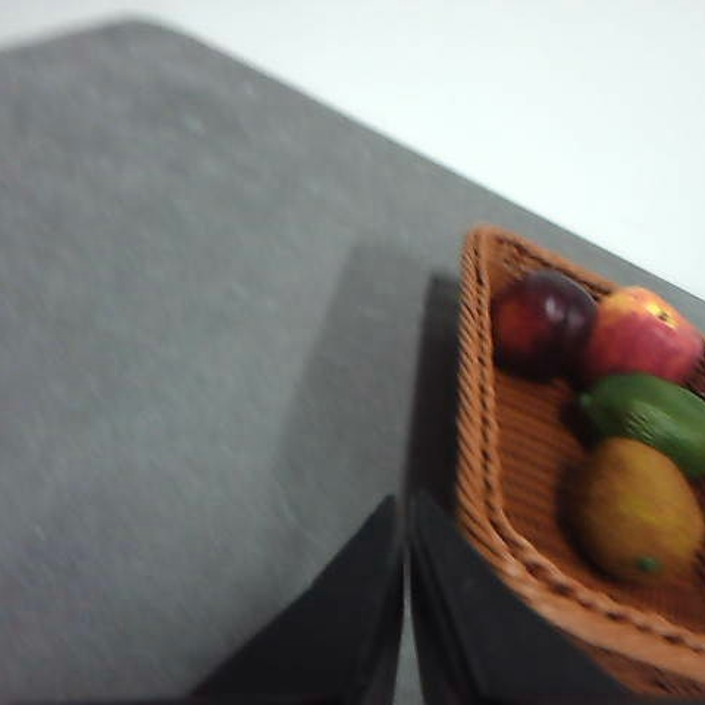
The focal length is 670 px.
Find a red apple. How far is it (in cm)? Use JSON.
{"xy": [639, 334], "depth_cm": 38.9}
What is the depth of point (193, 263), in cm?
35.6
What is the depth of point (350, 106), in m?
0.683
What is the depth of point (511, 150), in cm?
69.6
